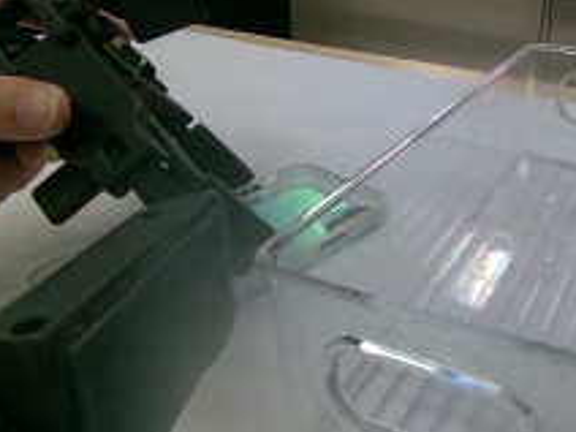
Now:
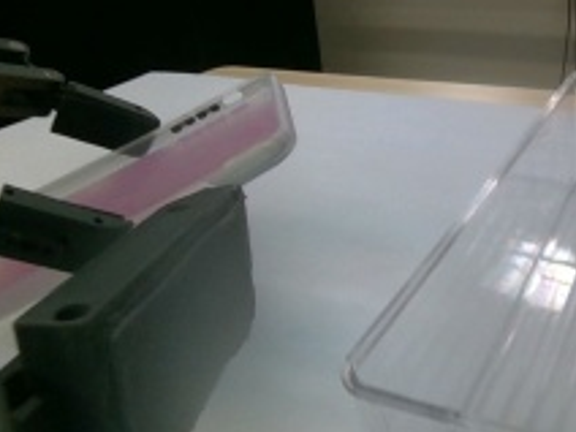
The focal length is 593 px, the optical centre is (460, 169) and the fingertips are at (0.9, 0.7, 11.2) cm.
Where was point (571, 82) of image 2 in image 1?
[525, 53]
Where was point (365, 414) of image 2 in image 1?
[274, 298]
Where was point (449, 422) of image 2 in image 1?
[360, 303]
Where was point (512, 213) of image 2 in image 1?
[455, 174]
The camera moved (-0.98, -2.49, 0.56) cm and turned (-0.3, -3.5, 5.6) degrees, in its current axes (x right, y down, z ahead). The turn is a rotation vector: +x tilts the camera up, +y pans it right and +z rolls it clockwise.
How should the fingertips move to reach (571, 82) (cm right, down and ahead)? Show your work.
Same point in image 1: (525, 53)
Lens distortion: small
With the camera's turn undone = (525, 53) rotated by (0.3, 3.5, -5.6) degrees = (550, 41)
Shift in y = 41 − 82 = -41 px
Pixels from centre = 41 − 169 = -128 px
Depth = (focal length × move down − pixels from centre × move ahead) ÷ shift = (593 × (-2.49) − (-128) × 0.56) ÷ (-41) = (-1476.57 − (-71.68)) ÷ (-41) = -1404.89 ÷ (-41) = 34.3 cm
Right of the camera = (x − centre x) × depth ÷ focal length = (571 − 460) × 34.3 ÷ 593 = 6.4 cm
Down from the camera = (y − centre y) × depth ÷ focal length = (82 − 169) × 34.3 ÷ 593 = -5.0 cm
From the fingertips = (right, down, depth) − fingertips = (6.4, -5.0, 34.3) − (0.9, 0.7, 11.2) = (5.5, -5.7, 23.1) cm
If I closed now, would that point be between the fingertips? no
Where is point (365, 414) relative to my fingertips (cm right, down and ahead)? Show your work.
Same point in image 1: (274, 298)
Lens distortion: small
With the camera's turn undone = (274, 298) rotated by (0.3, 3.5, -5.6) degrees = (326, 308)
Shift in y = 308 − 414 = -106 px
Pixels from centre = 308 − 169 = 139 px
Depth = (focal length × move down − pixels from centre × move ahead) ÷ shift = (593 × (-2.49) − 139 × 0.56) ÷ (-106) = (-1476.57 − 77.84) ÷ (-106) = -1554.41 ÷ (-106) = 14.7 cm
Right of the camera = (x − centre x) × depth ÷ focal length = (365 − 460) × 14.7 ÷ 593 = -2.4 cm
Down from the camera = (y − centre y) × depth ÷ focal length = (414 − 169) × 14.7 ÷ 593 = 6.1 cm
From the fingertips = (right, down, depth) − fingertips = (-2.4, 6.1, 14.7) − (0.9, 0.7, 11.2) = (-3.3, 5.4, 3.5) cm
If I closed now, would that point be between the fingertips? no
